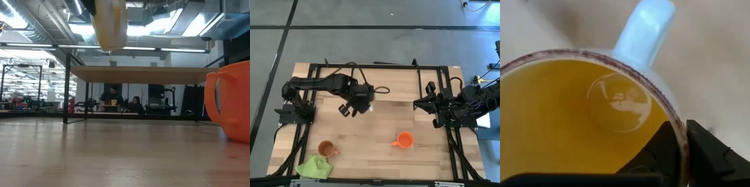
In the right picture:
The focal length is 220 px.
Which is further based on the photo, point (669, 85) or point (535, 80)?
point (669, 85)

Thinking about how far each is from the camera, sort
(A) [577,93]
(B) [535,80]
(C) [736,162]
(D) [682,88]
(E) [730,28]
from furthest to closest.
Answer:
(D) [682,88], (E) [730,28], (A) [577,93], (B) [535,80], (C) [736,162]

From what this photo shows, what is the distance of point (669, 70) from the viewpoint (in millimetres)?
349

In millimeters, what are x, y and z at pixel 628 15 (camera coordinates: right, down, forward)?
(6, -127, 360)

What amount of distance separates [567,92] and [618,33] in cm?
25.4

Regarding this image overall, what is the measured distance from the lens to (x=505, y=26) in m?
0.464

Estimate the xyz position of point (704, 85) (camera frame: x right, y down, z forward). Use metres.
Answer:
(0.124, -0.013, 0.328)

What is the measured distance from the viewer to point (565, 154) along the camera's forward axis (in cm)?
13.8

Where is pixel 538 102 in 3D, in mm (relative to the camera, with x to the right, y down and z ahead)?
(-47, 5, 129)

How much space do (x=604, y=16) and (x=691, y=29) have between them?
14.8cm

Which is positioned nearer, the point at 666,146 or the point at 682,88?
the point at 666,146

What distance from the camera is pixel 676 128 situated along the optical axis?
0.269 ft

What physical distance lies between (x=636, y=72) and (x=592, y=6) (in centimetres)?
34.1

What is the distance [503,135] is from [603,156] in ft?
0.189

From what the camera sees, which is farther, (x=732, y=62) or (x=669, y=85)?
(x=669, y=85)

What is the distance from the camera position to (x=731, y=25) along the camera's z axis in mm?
295

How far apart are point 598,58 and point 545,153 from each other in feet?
0.253

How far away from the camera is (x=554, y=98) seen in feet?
0.448

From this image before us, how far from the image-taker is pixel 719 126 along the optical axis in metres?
0.330

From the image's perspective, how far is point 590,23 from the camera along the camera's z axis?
39.3cm

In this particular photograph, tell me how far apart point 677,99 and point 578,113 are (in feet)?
0.760

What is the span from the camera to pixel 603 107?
0.514 feet

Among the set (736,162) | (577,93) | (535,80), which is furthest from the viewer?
(577,93)
